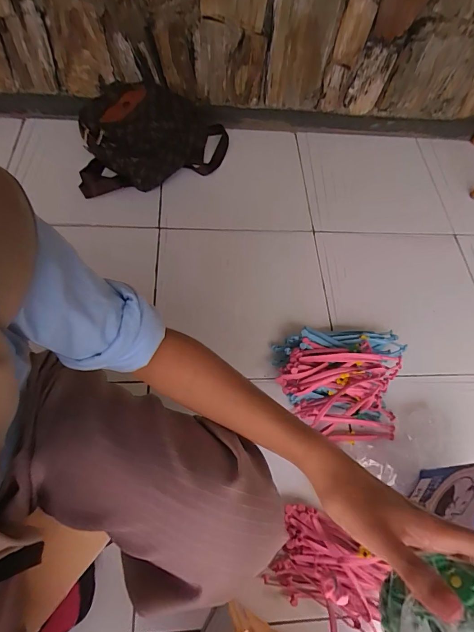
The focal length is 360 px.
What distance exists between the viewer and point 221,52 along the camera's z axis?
907 mm

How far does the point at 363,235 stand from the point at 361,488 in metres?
0.79

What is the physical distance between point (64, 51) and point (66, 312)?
92.0 cm

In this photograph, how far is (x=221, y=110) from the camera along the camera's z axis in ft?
3.30

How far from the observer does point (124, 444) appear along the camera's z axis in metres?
0.32

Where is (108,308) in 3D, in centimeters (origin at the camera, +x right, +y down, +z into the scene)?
(-10.4, -0.6, 29.1)

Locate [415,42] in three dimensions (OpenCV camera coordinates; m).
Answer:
(0.442, -0.677, 0.889)

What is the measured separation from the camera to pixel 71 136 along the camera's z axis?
935 mm

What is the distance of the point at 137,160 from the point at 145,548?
2.631 feet

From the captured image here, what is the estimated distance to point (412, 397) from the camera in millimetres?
743

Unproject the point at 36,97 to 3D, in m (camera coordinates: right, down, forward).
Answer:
(-0.521, -0.566, 0.938)

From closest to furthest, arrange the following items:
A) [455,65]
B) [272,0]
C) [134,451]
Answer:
[134,451], [272,0], [455,65]

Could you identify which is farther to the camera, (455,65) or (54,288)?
(455,65)

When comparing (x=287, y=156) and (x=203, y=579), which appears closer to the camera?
(x=203, y=579)

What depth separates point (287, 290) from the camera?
0.85m

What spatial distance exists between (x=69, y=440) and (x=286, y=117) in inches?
39.93

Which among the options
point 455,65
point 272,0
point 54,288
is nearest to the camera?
point 54,288

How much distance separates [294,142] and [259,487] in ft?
3.29

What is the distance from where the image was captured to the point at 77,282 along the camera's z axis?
267 mm

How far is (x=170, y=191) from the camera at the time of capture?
941 millimetres

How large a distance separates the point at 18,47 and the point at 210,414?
1.03 meters

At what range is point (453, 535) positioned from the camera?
0.22 meters

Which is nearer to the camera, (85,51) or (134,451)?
(134,451)
